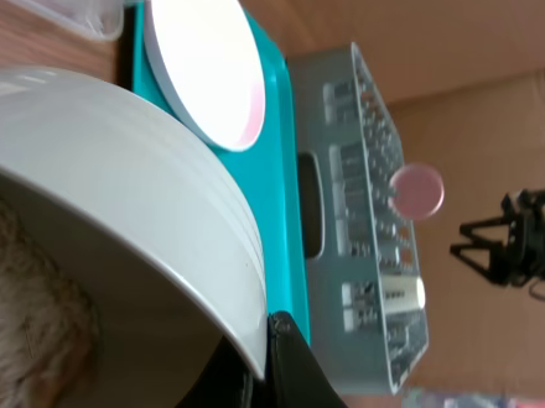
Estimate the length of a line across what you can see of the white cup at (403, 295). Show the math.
Actual span ≈ 6.5 cm
Endpoints: (402, 275), (405, 310)
Apparent span = √((405 − 402)² + (310 − 275)²) = 35 px
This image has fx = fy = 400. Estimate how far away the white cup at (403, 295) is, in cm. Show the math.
Distance from the camera = focal length × actual span / apparent span = 400 × 6.5 / 35 = 74.3 cm
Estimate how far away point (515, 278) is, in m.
0.548
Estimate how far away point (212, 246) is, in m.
0.081
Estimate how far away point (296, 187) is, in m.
0.525
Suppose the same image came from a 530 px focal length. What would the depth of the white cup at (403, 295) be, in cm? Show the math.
Distance from the camera = focal length × actual span / apparent span = 530 × 6.5 / 35 = 98.4 cm
